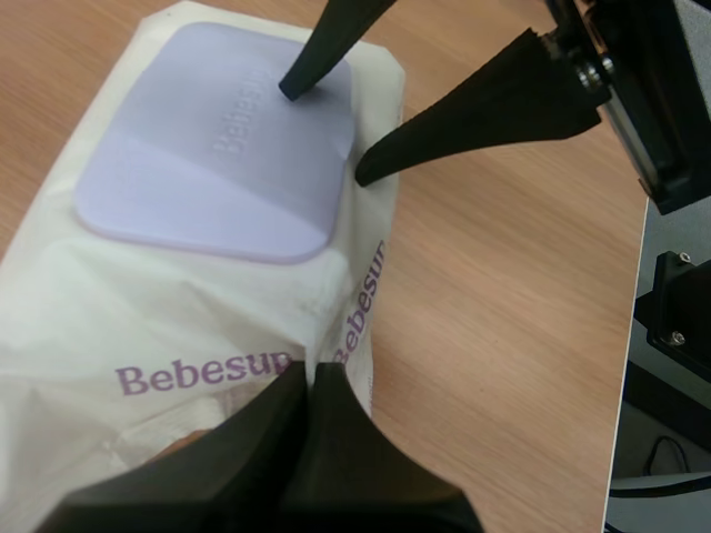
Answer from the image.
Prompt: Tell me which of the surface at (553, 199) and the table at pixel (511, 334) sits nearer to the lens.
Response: the table at pixel (511, 334)

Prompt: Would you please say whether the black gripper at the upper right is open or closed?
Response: It is open.

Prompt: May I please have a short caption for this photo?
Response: Robot grippers handling a Bebesup pack

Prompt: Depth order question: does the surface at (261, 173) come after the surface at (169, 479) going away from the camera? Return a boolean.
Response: true

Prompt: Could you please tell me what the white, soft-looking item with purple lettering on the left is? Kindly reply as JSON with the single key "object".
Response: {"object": "a soft plastic pack with a lid, likely wet wipes"}

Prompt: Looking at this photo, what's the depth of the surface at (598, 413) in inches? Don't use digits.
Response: nine inches

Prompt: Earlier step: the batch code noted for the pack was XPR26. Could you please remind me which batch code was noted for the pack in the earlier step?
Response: The batch code noted for the pack was XPR26.

